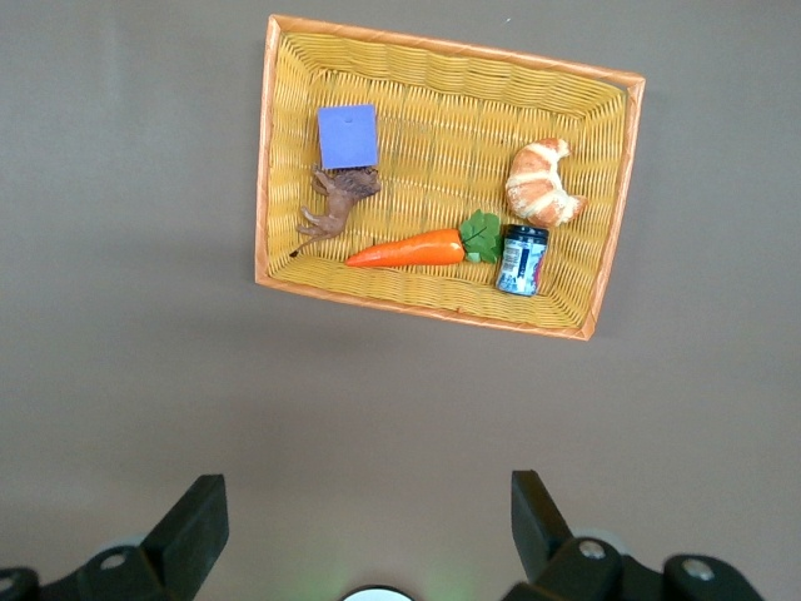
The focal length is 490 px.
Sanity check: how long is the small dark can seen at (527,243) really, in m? 0.076 m
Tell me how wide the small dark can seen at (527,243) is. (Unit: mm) 44 mm
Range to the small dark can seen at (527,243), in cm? 54.7 cm
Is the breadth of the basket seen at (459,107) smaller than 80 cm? yes
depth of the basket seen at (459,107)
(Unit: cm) 55.4 cm
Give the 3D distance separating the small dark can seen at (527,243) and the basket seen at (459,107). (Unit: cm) 17.5 cm
